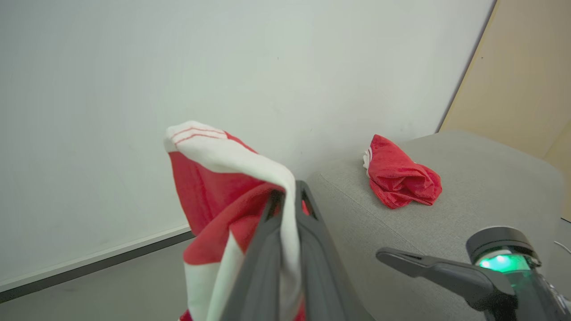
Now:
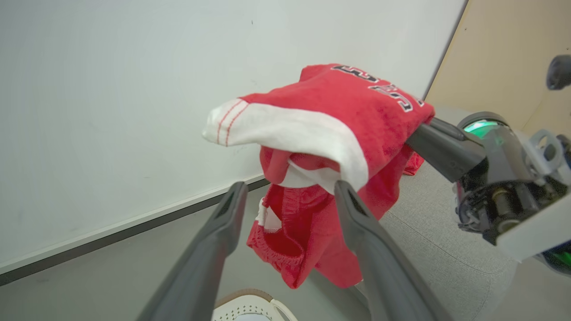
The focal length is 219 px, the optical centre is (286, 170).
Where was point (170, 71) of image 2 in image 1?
[204, 101]
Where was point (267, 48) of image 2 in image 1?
[290, 81]
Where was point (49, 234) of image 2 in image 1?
[83, 246]
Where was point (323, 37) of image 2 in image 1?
[342, 70]
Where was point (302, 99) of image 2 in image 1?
moved
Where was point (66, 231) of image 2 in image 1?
[98, 243]
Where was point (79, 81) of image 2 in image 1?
[125, 110]
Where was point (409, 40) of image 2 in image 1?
[425, 70]
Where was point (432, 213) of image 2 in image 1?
[450, 245]
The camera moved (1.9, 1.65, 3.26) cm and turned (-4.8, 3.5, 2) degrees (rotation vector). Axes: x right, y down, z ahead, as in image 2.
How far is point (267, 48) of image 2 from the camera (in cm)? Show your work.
Match in image 1: (290, 81)
Lens distortion: small
With the camera's turn undone = (290, 81) rotated by (4.8, -3.5, -2) degrees = (273, 59)
Shift in y = 59 - 48 = 11 px
Pixels from centre = 59 - 170 = -111 px
Depth = (focal length · move down - pixels from centre · move ahead) / shift = (219 · 1.65 - (-111) · 3.26) / 11 = (361.35 - (-361.86)) / 11 = 723.21 / 11 = 65.7 cm
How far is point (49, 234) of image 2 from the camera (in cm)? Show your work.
Match in image 1: (83, 246)
Lens distortion: too large to triangulate
Depth by eye ≈ 52.8 cm
